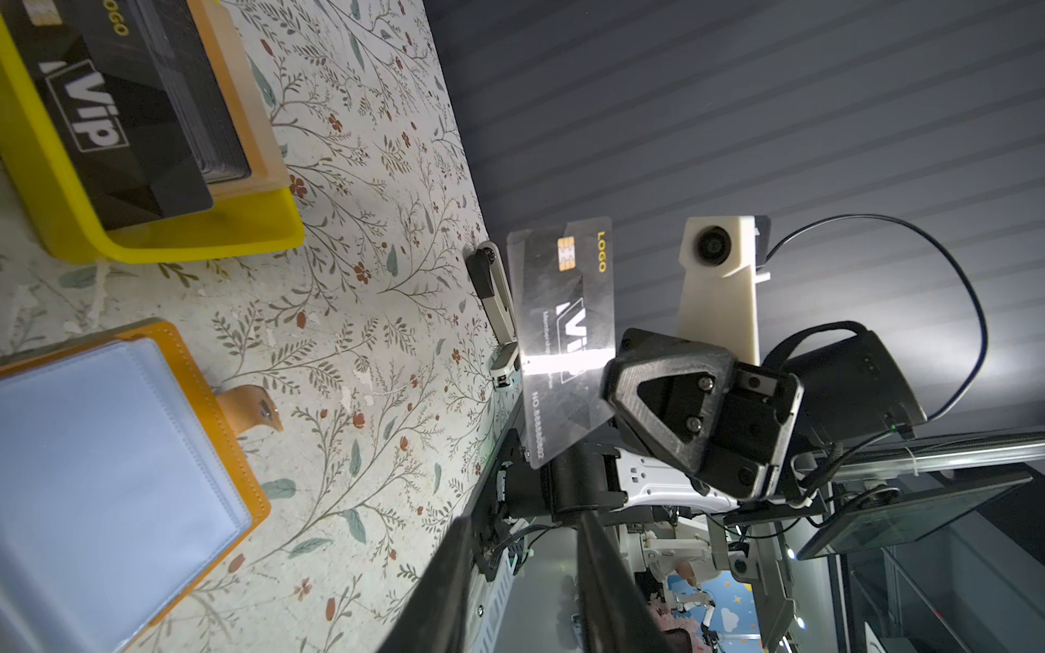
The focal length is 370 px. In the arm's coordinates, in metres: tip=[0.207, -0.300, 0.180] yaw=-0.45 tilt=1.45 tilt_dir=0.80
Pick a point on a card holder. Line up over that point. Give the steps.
Card holder: at (113, 480)
Where the gripper would land: (125, 594)
Error right in the image ~ -0.025 m
Error up in the image ~ 0.030 m
Image right, in the arm's axes = (cos(yaw), sin(yaw)) = (cos(-0.45), sin(-0.45)) = (0.900, -0.435)
Image up, in the arm's axes = (-sin(yaw), cos(yaw)) = (0.435, 0.900)
Move = error right * image right + error up * image up = -0.025 * (0.900, -0.435) + 0.030 * (0.435, 0.900) = (-0.009, 0.038) m
Goal = tip + move = (0.207, -0.300) + (-0.009, 0.038) = (0.198, -0.262) m
Length of the move = sqrt((-0.009)**2 + 0.038**2) = 0.039 m
Lined up before the move (within 0.02 m)? 0.039 >= 0.02, so no
